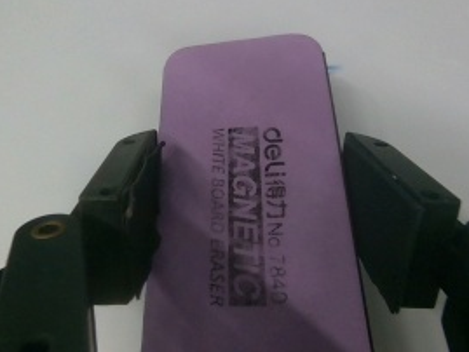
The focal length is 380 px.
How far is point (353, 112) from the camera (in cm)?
13.6
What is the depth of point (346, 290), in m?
0.076
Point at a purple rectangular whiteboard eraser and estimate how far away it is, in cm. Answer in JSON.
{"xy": [255, 286], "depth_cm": 7.8}
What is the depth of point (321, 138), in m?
0.089
